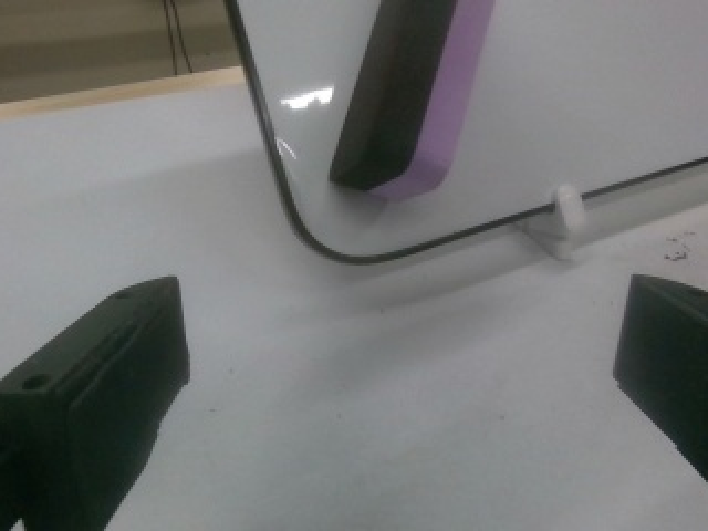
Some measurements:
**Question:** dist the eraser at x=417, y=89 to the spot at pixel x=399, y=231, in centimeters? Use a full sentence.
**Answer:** The direct distance between the eraser at x=417, y=89 and the spot at pixel x=399, y=231 works out to 5.9 centimeters.

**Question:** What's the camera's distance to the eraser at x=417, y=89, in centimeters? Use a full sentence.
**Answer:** From where the picture was taken, the eraser at x=417, y=89 is about 14.9 centimeters away.

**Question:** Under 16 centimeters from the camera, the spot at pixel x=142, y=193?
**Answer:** No

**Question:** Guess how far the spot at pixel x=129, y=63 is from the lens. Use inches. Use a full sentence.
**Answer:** In this image, the depth of the spot at pixel x=129, y=63 is roughly 46.7 inches.

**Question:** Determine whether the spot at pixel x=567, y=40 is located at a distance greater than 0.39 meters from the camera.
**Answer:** No

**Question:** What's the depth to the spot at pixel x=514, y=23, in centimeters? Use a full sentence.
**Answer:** Measured from the camera, the spot at pixel x=514, y=23 is 20.7 centimeters away.

